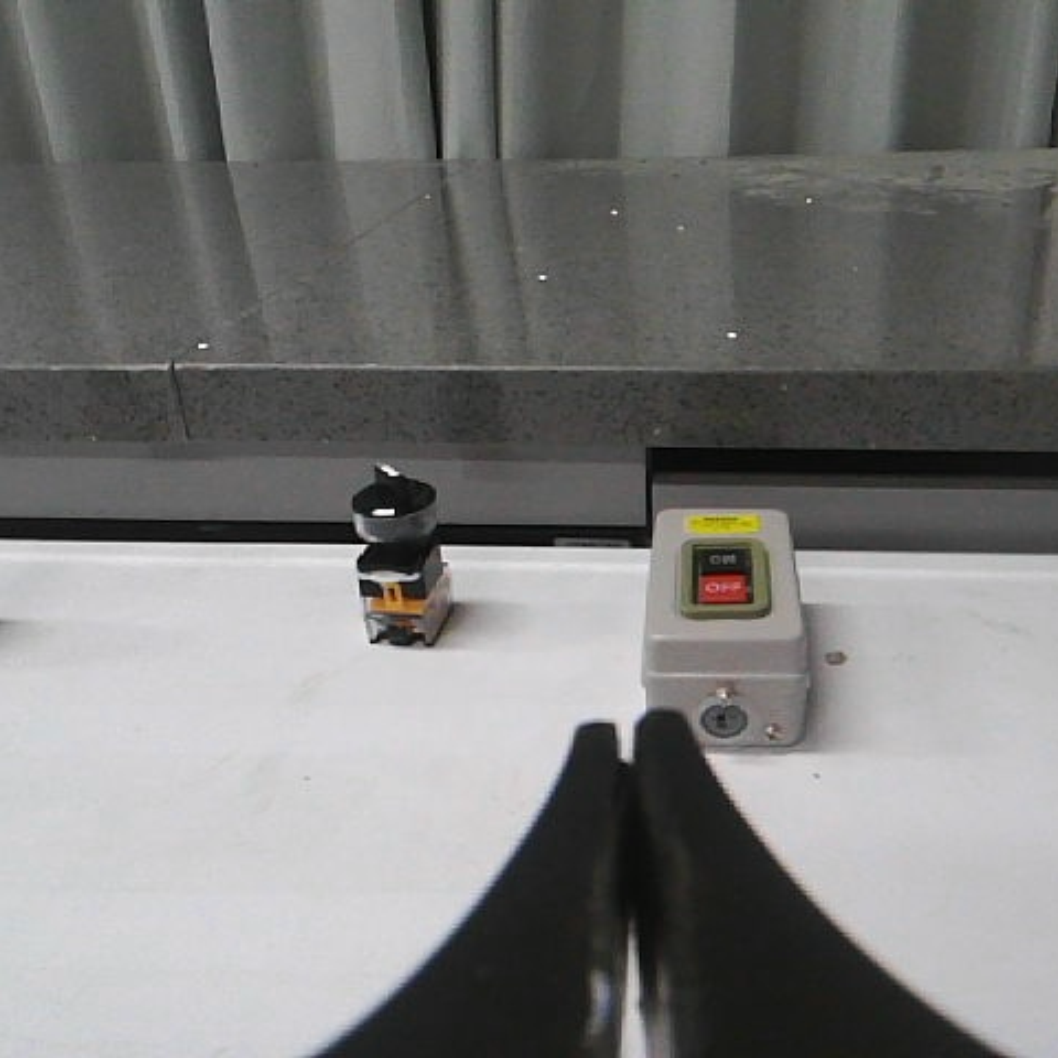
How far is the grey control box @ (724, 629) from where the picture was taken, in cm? 38.1
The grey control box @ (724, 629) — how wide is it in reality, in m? 0.055
